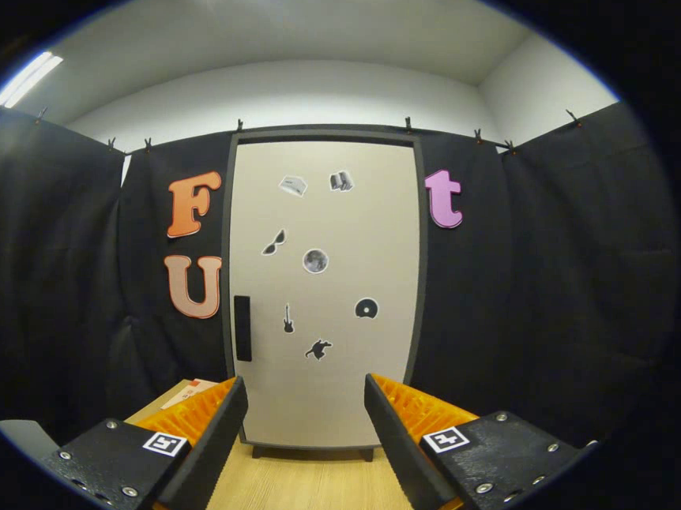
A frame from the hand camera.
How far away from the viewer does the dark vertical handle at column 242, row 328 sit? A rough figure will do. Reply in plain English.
The dark vertical handle at column 242, row 328 has a depth from the camera of 43 cm.
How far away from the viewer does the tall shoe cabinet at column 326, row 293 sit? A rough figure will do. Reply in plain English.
The tall shoe cabinet at column 326, row 293 has a depth from the camera of 42 cm.
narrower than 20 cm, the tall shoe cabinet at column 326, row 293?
no
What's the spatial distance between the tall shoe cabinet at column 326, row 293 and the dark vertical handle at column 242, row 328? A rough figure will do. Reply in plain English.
The 3D distance between the tall shoe cabinet at column 326, row 293 and the dark vertical handle at column 242, row 328 comes to 16 cm.
